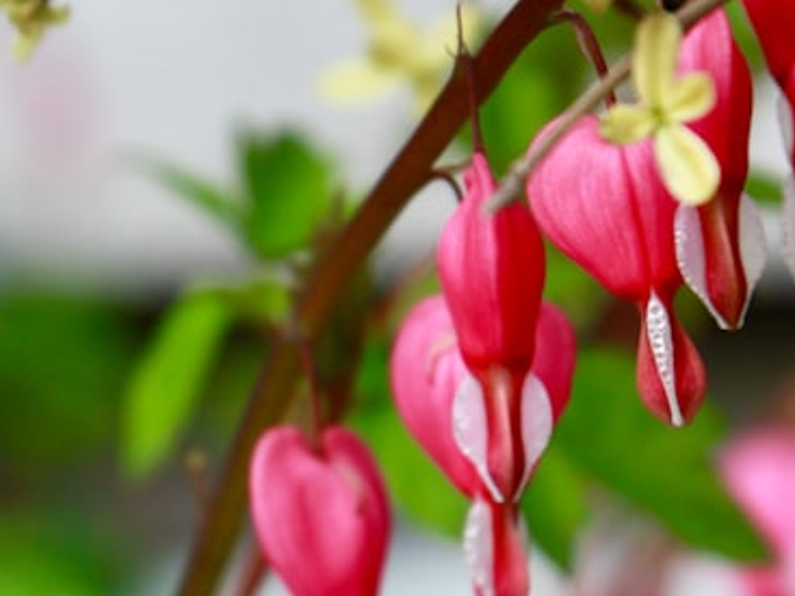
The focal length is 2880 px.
spatial distance the drooping flower bud seen at (x=328, y=562) to the pink bleeding heart flower seen at (x=494, y=334): 30 mm
viewer distance to the drooping flower bud seen at (x=328, y=562): 249 mm
the pink bleeding heart flower seen at (x=494, y=334) depth (from camera): 230 mm
